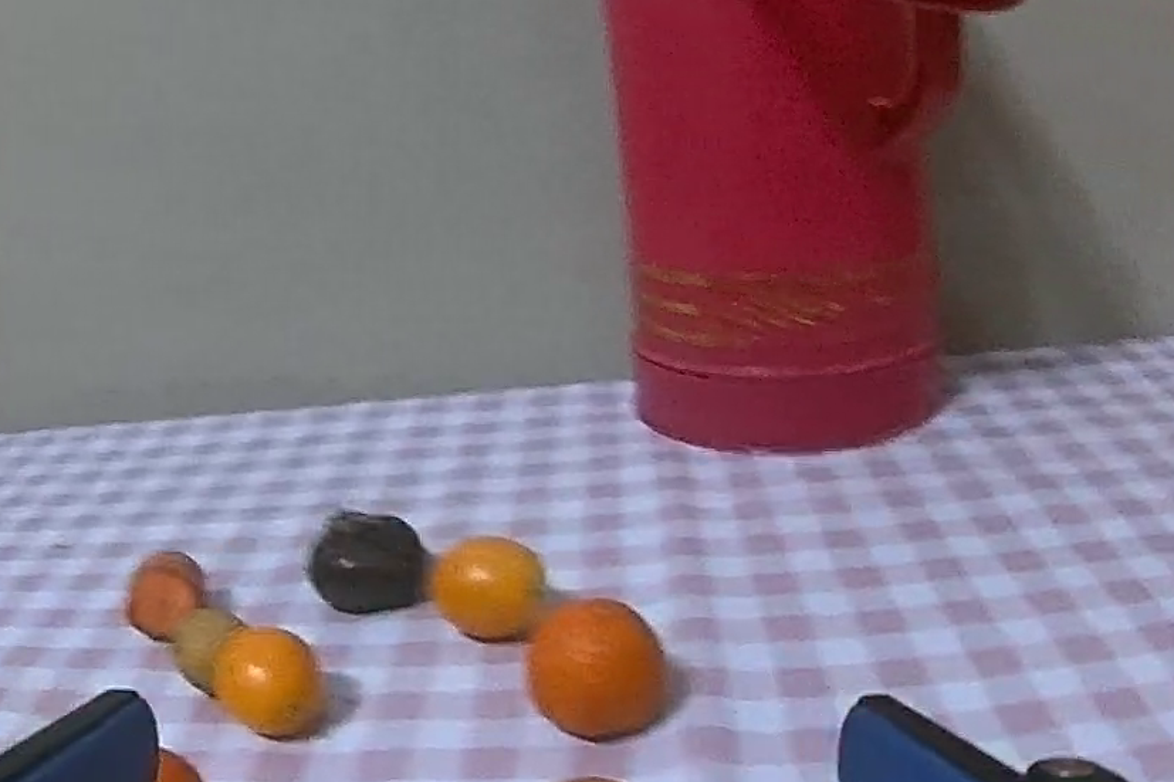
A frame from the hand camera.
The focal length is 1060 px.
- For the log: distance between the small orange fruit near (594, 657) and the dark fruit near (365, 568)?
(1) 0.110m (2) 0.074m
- 1
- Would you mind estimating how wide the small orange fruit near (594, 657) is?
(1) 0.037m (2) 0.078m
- 1
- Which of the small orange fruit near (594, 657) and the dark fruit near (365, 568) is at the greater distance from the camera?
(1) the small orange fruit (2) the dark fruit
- 2
